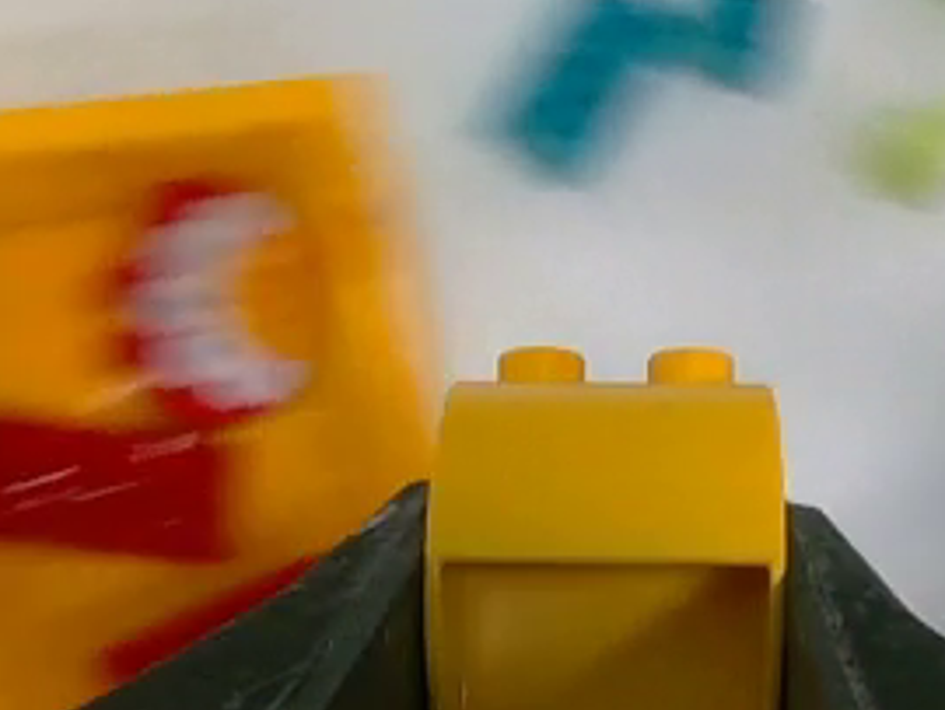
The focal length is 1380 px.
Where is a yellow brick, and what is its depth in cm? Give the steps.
Pixel: (603, 536)
Edges: (428, 561), (785, 561)
Apparent size = 785 − 428 = 357 px
Physical size ≈ 3.2 cm
Depth = focal length × physical size ÷ apparent size = 1380 × 3.2 ÷ 357 = 12.4 cm
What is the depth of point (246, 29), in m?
0.39
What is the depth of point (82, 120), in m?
0.29
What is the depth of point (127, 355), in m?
0.34
